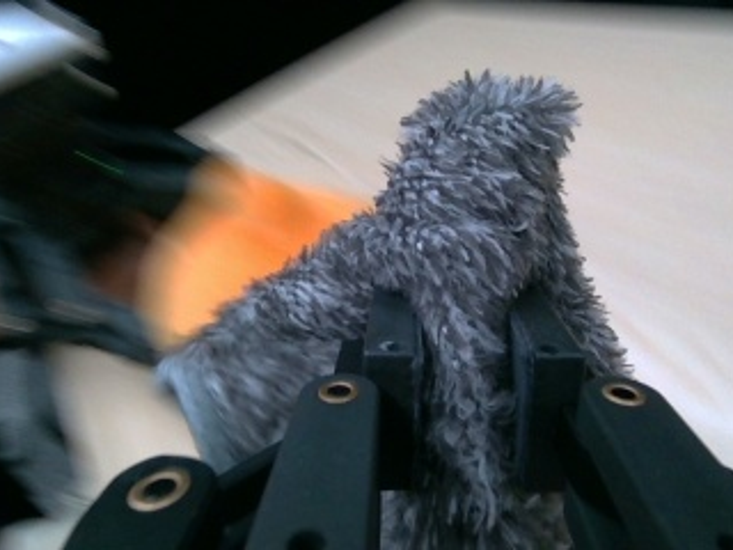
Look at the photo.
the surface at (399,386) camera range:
0.072 m
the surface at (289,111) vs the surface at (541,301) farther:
the surface at (289,111)
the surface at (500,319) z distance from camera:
0.082 m
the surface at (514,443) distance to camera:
0.077 m
